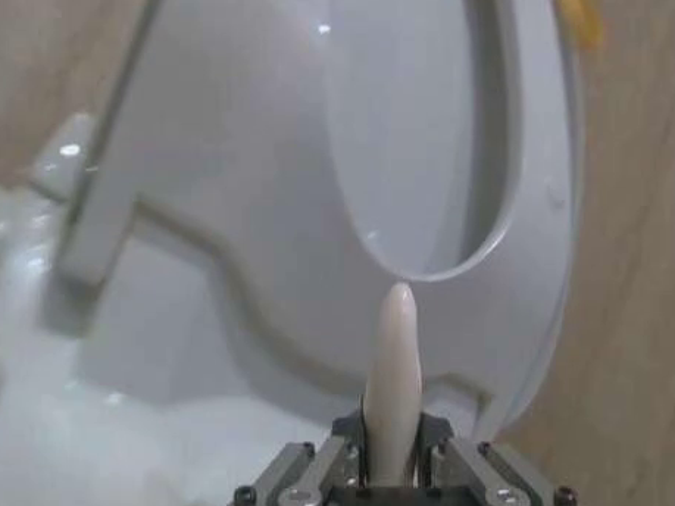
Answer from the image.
By my estimate, the point at (352, 358) is 34.6 cm from the camera.
From the lens, the point at (200, 264) is about 29.5 cm away.
Of the point at (453, 402) and the point at (256, 346), the one in front from the camera's view is the point at (256, 346).
The estimated depth of the point at (441, 241) from the camera is 44.4 cm.
The point at (653, 434) sits 60.4 cm from the camera.
From the lens, the point at (131, 149) is about 26.7 cm away.
